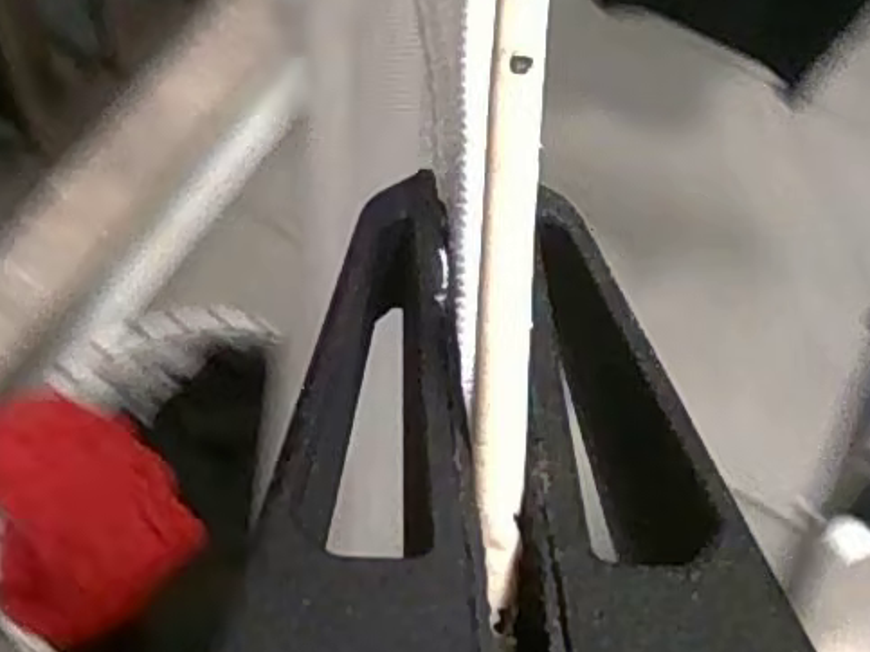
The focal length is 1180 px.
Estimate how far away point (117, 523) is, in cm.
100.2
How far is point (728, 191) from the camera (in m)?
1.58
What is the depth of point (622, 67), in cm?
173.5
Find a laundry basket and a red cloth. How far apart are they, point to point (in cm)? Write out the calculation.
Laundry basket: at (123, 373), depth ≈ 110.7 cm
Red cloth: at (99, 530), depth ≈ 99.6 cm
Difference across the image ≈ 12.3 cm
Depth difference = 110.7 - 99.6 = 11.1 cm
Total distance = sqrt(difference across the image^2 + depth difference^2) = sqrt(12.3^2 + 11.1^2) = 16.6 cm
